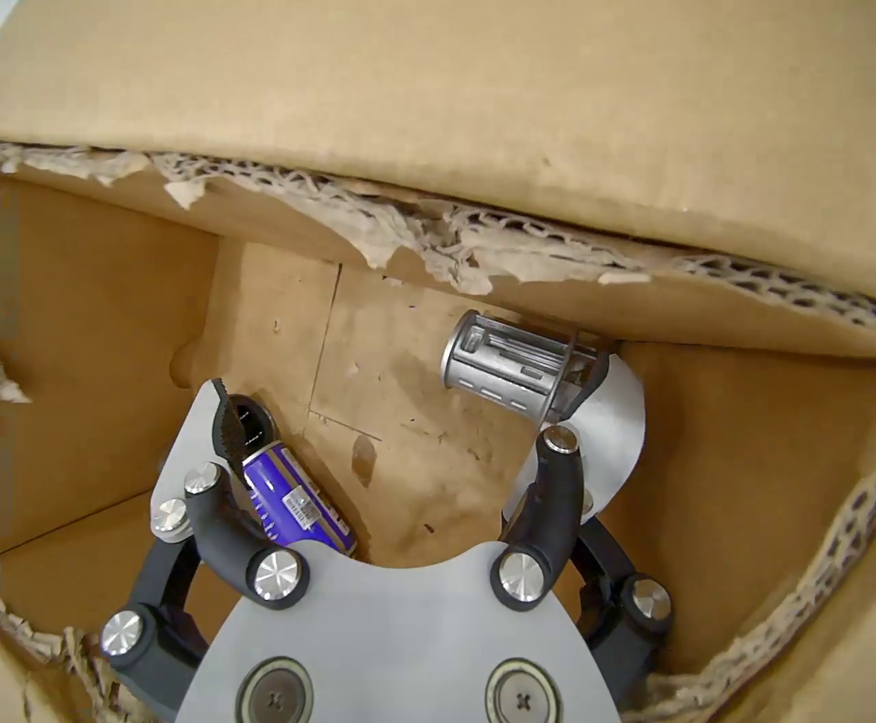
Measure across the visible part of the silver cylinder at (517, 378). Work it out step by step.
Actual size ~ 3.8 cm
Edge pixels: (505, 407), (537, 333)
Size in the image = sqrt((537 - 505)**2 + (407 - 333)**2) = 81 px
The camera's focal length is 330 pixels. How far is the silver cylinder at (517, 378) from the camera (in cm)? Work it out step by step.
Depth = focal length * actual size / size in the image = 330 * 3.8 / 81 = 15.5 cm
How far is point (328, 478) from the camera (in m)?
0.25
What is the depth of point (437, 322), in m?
0.21
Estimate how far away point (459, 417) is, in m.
0.21
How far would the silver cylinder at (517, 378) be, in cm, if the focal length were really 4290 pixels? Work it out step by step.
Depth = focal length * actual size / size in the image = 4290 * 3.8 / 81 = 201.3 cm
